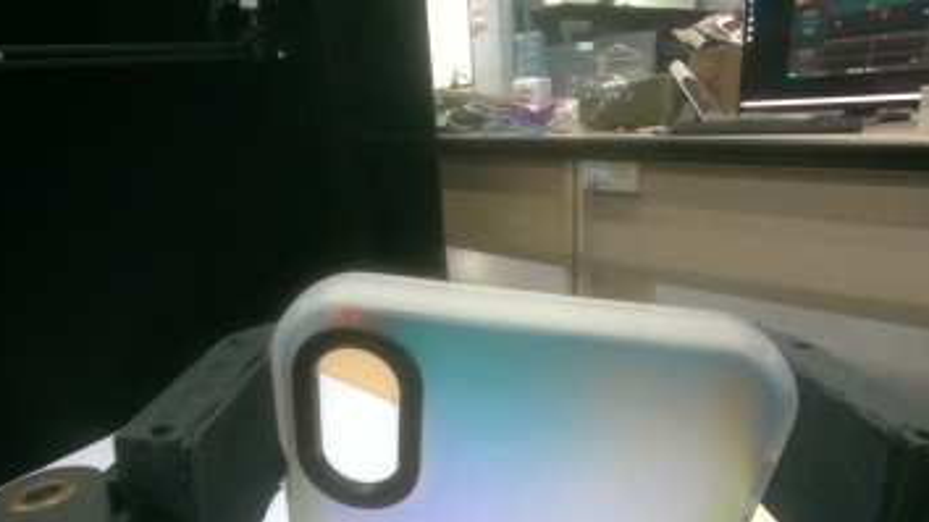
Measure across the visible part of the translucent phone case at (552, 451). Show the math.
Physical size ~ 7.0 cm
Edge pixels: (284, 451), (780, 451)
Size in the image = 780 - 284 = 496 px
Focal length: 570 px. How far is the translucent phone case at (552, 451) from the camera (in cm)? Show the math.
Distance = focal length * physical size / size in the image = 570 * 7.0 / 496 = 8.0 cm
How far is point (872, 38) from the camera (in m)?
1.465
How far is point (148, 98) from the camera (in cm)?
117.6
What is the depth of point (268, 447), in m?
0.086
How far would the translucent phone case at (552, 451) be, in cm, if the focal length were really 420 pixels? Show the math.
Distance = focal length * physical size / size in the image = 420 * 7.0 / 496 = 5.9 cm
